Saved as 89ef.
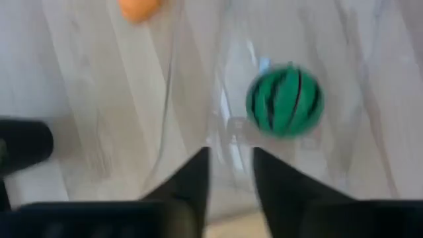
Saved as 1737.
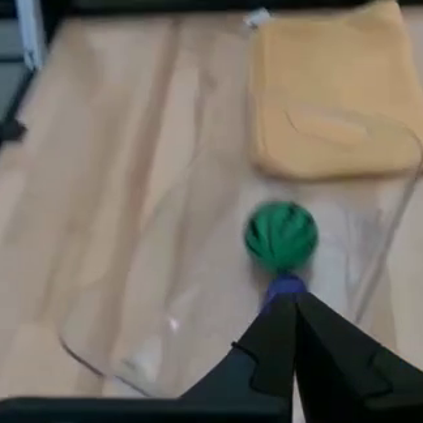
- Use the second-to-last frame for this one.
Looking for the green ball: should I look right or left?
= right
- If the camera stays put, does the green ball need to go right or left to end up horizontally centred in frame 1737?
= left
